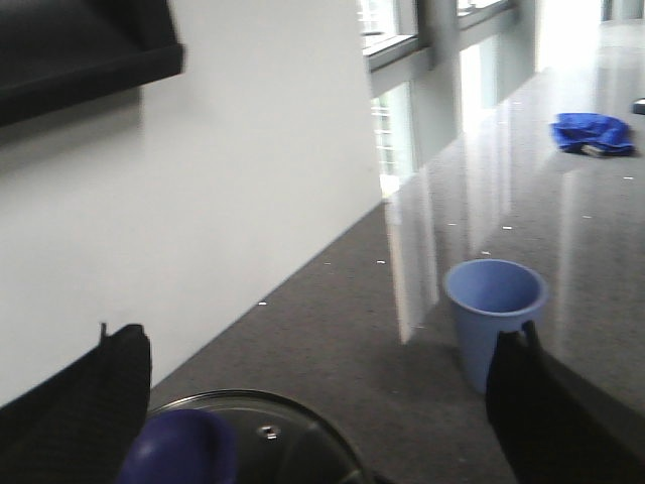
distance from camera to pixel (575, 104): 113.9 cm
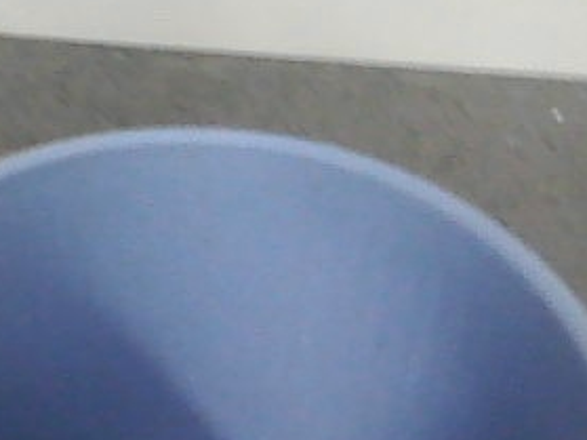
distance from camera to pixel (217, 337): 13.1 cm
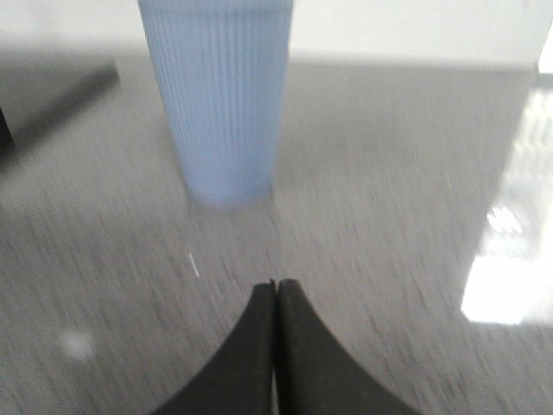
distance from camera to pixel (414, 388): 16.4 cm
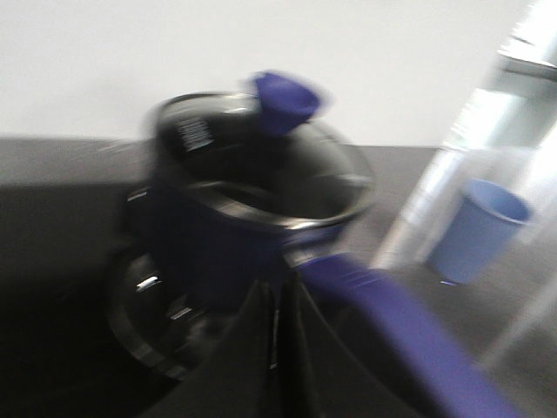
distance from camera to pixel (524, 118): 158.5 cm
